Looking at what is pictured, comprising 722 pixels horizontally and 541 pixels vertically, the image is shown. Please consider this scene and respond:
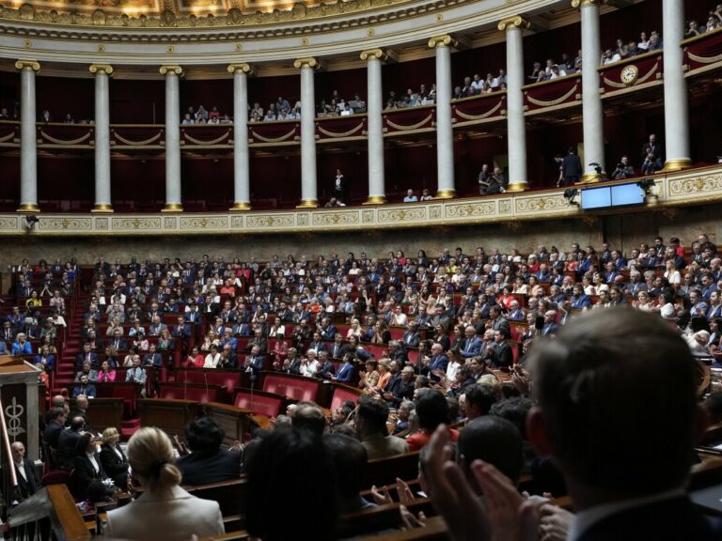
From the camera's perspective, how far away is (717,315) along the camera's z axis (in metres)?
9.88

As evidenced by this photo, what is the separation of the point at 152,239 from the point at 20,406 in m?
15.9

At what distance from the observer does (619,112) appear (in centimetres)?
2194

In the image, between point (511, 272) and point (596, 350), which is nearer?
point (596, 350)

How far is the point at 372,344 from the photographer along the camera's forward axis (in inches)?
541

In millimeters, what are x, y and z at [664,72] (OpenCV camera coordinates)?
(7673, -5014, 18034)

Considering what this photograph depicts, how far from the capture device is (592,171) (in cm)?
1941

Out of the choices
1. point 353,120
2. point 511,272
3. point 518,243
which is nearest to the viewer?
point 511,272

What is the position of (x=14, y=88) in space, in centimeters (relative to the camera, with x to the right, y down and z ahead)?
(-1346, -707, 2681)

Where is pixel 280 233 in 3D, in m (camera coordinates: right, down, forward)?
(-2.84, -1.31, 24.65)

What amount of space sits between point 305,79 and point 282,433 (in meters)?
24.5

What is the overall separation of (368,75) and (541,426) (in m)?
24.3

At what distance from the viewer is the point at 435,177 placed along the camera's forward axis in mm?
26751

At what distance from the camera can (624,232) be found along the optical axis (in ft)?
62.5

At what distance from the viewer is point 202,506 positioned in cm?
290

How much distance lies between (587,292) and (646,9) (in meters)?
12.6

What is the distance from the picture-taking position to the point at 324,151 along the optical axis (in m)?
27.5

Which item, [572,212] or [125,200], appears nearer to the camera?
[572,212]

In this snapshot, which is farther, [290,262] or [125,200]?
[125,200]

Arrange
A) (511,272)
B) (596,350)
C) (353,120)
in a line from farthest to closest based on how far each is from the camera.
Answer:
(353,120) > (511,272) > (596,350)

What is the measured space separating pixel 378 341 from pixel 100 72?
56.6 feet

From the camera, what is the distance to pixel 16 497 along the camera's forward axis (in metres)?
7.93

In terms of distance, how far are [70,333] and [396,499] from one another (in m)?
16.5
